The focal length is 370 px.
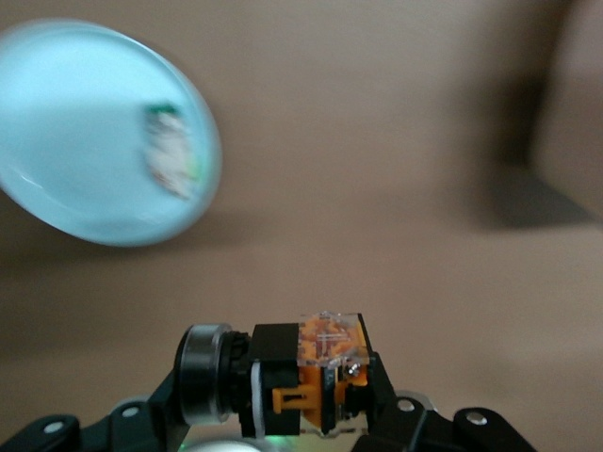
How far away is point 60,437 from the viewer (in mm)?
97

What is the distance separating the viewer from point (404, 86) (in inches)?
13.20

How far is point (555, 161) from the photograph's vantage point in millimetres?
345

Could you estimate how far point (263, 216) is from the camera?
14.77 inches

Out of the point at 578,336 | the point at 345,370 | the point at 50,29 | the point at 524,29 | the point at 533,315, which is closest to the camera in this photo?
the point at 345,370

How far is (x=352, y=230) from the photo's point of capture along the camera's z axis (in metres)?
0.398

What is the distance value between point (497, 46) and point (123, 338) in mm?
492

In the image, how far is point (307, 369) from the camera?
0.385 feet

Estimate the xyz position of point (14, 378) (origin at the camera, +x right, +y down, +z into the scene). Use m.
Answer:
(-0.338, 0.173, 0.422)

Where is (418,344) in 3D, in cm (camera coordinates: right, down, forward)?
(15.5, 15.5, 49.4)

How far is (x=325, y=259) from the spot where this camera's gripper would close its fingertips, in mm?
250

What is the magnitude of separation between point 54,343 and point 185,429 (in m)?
0.367

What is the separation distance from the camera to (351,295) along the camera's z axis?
0.439 meters

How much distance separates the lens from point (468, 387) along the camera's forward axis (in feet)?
1.816

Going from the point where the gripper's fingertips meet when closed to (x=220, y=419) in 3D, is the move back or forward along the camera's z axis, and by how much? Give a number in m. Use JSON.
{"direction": "back", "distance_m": 0.041}

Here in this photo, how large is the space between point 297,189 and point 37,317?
1.027 ft

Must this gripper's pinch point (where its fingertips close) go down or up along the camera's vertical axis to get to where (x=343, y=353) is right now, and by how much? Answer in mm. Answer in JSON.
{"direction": "up", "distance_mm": 21}

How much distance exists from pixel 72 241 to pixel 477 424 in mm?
381

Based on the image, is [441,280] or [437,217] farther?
[441,280]

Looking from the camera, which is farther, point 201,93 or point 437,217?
point 437,217

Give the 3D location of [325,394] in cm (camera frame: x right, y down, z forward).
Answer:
(0.7, 5.2, 11.5)

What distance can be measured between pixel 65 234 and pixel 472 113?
0.415m

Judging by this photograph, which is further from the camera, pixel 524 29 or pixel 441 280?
pixel 441 280

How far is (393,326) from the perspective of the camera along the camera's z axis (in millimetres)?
472

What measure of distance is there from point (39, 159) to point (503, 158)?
448 mm

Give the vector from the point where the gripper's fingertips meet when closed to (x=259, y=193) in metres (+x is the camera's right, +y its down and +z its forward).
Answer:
(-0.034, -0.098, 0.199)

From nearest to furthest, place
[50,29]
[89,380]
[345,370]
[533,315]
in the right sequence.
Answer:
1. [345,370]
2. [50,29]
3. [89,380]
4. [533,315]
